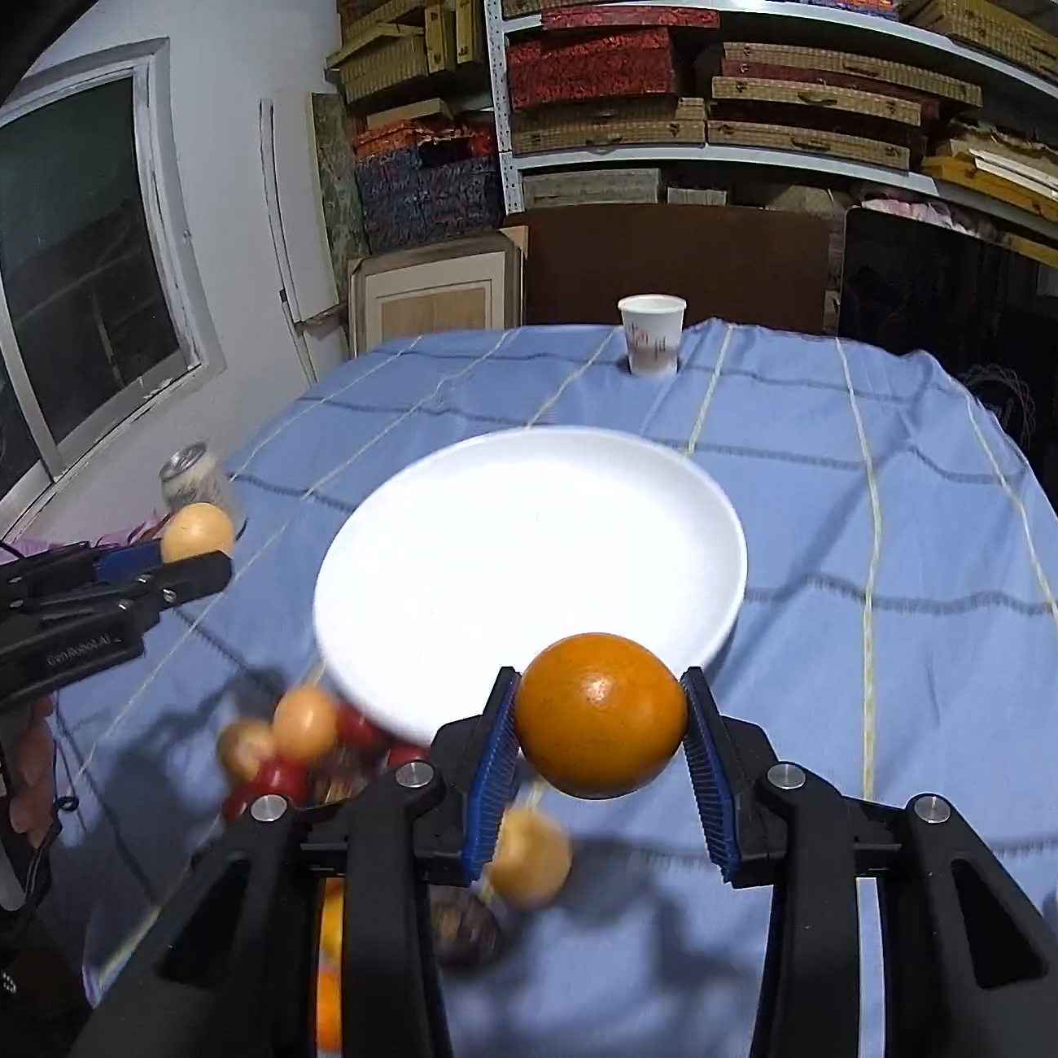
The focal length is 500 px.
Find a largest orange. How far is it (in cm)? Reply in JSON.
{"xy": [597, 706], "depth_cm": 9.5}
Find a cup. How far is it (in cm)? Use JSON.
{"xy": [651, 317], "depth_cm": 47.9}
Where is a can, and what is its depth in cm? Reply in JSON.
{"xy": [190, 475], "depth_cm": 31.5}
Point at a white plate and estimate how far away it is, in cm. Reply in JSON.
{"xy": [511, 541], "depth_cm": 33.1}
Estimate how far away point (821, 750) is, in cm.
21.4
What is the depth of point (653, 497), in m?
0.34
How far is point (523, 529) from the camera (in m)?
0.34
